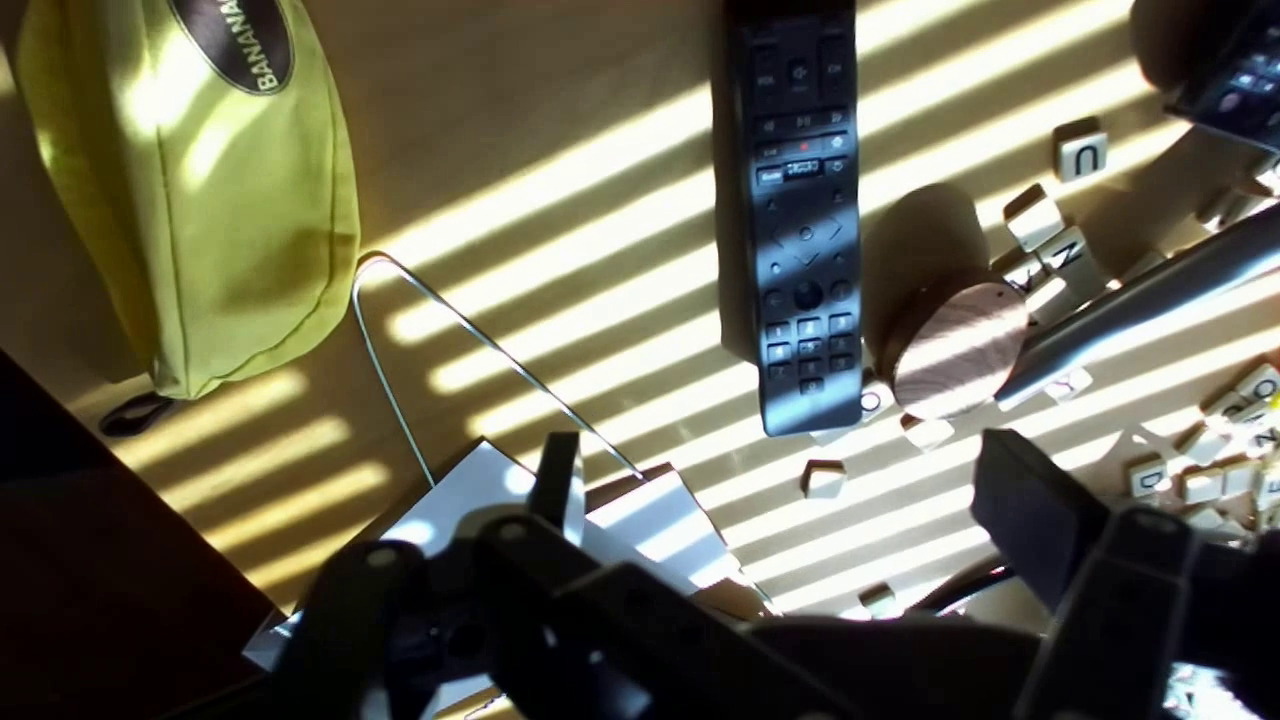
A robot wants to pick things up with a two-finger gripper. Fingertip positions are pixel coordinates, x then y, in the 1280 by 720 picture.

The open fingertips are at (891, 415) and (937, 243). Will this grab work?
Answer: Yes

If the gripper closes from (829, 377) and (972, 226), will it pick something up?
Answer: No

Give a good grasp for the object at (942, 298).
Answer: [[881, 405], [1014, 254]]

